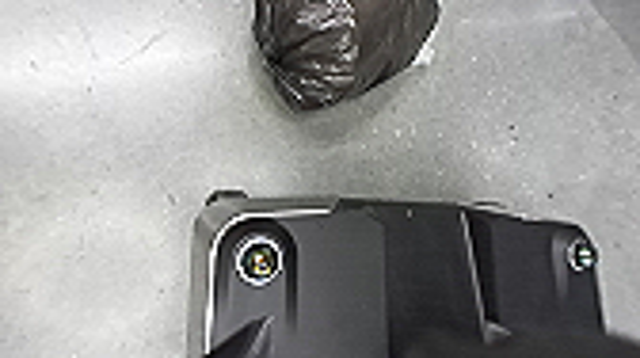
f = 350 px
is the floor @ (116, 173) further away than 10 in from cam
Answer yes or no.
Yes.

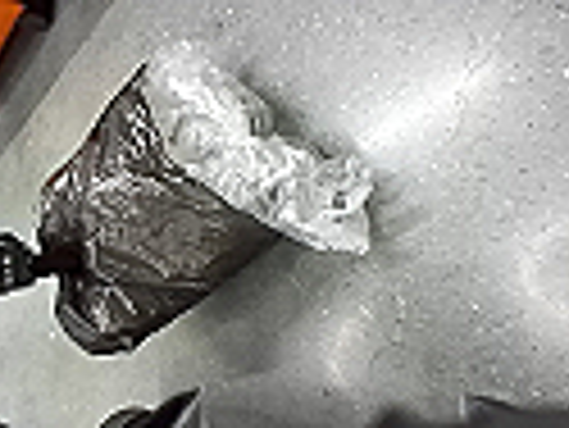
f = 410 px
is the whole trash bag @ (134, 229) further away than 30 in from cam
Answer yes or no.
No.

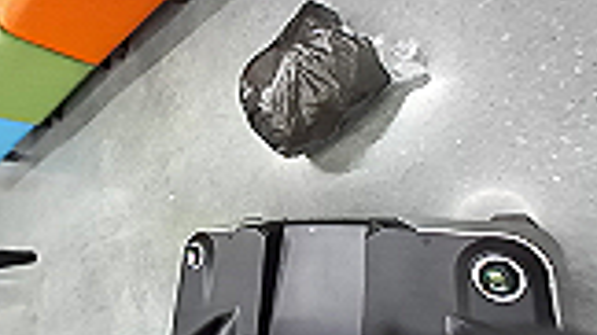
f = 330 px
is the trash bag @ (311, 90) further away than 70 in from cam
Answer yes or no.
No.

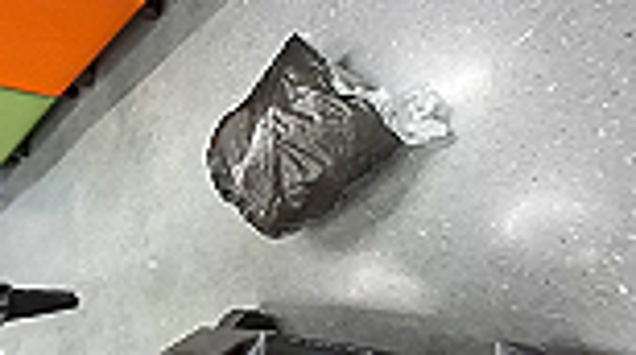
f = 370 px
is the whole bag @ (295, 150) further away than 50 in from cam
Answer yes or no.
No.

